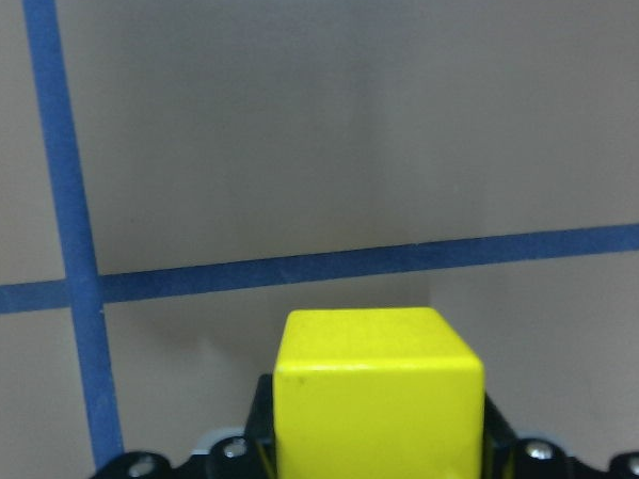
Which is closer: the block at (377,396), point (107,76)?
The block at (377,396).
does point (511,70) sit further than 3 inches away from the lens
Yes.
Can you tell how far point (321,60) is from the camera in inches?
6.8 inches.
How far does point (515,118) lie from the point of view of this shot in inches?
7.0 inches.
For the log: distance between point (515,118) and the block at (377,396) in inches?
4.5 inches.
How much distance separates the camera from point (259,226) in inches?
7.0 inches.
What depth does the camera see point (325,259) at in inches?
7.1 inches.
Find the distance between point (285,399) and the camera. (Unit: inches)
4.8 inches.
